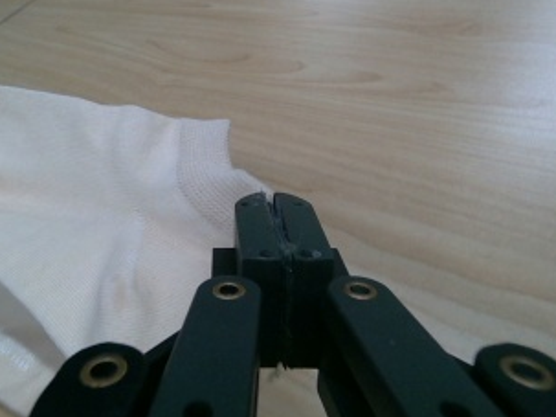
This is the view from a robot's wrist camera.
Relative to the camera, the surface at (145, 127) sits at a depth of 13.7 cm.
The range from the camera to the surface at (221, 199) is 11.5 cm.
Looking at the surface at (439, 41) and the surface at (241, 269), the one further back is the surface at (439, 41).
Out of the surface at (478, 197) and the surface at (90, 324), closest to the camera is the surface at (90, 324).
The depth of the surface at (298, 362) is 8.0 cm.
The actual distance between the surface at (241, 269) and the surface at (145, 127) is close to 8.3 cm.
